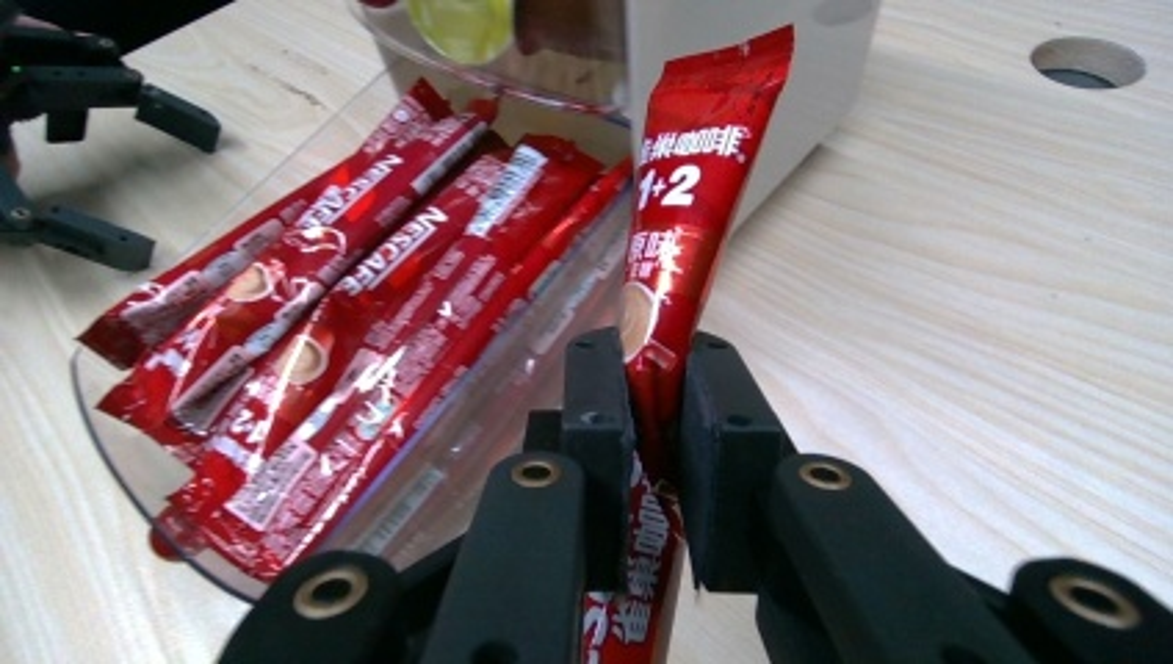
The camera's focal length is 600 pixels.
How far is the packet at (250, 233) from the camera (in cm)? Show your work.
Real span ≈ 13.9 cm
Endpoints: (100, 353), (432, 90)
Span in the image = √((432 - 100)² + (353 - 90)²) = 424 px
Distance = focal length · real span / span in the image = 600 · 13.9 / 424 = 19.7 cm
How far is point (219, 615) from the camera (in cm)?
19.2
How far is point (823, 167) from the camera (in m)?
0.286
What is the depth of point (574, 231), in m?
0.169
